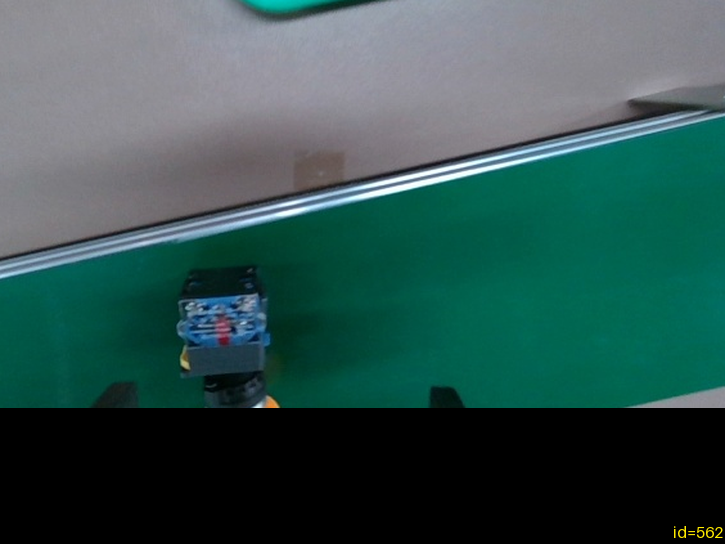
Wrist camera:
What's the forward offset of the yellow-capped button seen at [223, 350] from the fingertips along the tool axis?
Around 2.8 centimetres.

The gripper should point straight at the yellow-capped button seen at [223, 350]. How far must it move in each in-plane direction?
Left 2.6 centimetres, up 0.6 centimetres.

